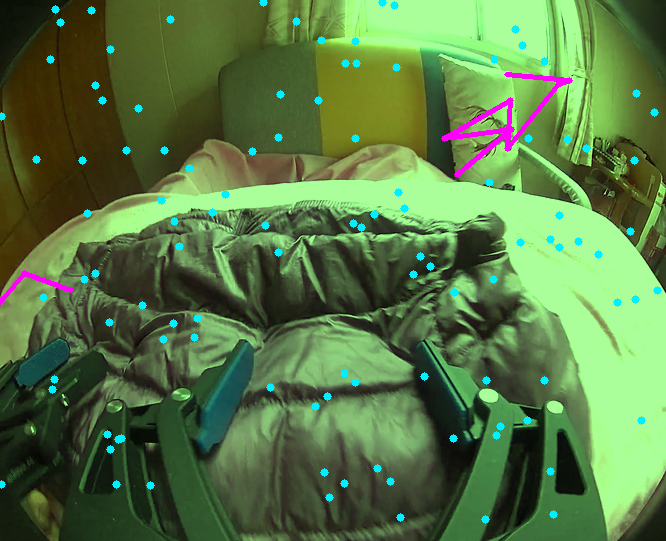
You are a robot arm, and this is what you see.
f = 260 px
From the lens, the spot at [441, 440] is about 0.069 meters away.
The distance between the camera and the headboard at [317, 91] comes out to 0.665 meters.
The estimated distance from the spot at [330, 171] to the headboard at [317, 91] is 0.292 meters.
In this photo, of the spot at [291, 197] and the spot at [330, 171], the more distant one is the spot at [330, 171].
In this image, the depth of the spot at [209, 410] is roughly 0.065 meters.
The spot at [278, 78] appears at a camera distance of 0.629 meters.
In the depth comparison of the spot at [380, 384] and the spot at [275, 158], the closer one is the spot at [380, 384].
